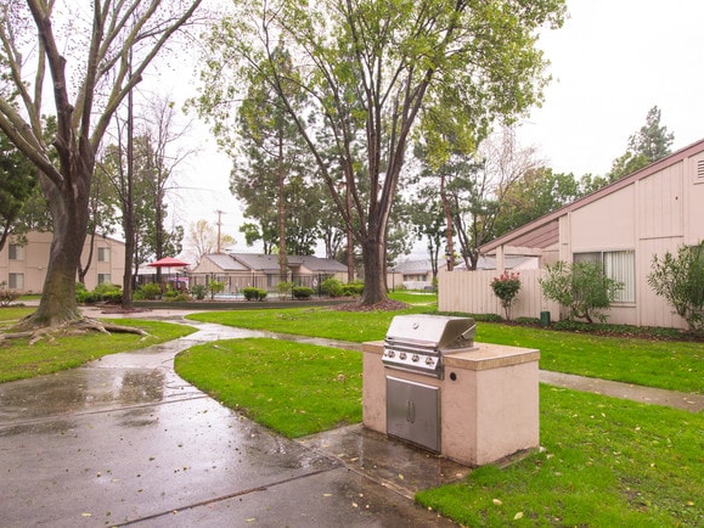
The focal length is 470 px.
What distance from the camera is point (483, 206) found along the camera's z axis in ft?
118

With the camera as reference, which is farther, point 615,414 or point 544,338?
point 544,338

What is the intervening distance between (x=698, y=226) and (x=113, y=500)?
41.8 ft

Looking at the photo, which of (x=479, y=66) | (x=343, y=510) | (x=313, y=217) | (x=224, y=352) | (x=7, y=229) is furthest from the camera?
(x=313, y=217)

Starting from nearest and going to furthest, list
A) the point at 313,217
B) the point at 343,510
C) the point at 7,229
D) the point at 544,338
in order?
1. the point at 343,510
2. the point at 544,338
3. the point at 7,229
4. the point at 313,217

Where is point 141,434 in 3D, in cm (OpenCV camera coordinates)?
(-199, 161, 437)

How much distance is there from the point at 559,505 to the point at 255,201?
37.6 m

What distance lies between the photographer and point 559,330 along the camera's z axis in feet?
40.3

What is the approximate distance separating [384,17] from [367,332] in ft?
32.6

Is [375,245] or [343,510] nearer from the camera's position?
[343,510]

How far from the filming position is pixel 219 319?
51.9 ft

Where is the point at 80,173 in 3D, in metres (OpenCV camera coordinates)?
(-7.14, -2.38, 12.14)

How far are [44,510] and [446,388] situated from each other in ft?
9.37

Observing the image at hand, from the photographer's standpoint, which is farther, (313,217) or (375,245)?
(313,217)

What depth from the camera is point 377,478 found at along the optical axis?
3414mm

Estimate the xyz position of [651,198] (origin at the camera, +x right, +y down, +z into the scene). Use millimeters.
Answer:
(7456, -1622, 11764)

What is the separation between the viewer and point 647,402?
5.55 metres

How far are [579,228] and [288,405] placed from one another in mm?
11036

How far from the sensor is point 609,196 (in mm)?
12590

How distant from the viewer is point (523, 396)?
12.6 feet

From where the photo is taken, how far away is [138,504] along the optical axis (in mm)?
2998

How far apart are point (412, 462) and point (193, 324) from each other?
1227 cm

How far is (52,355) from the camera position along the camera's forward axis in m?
8.49
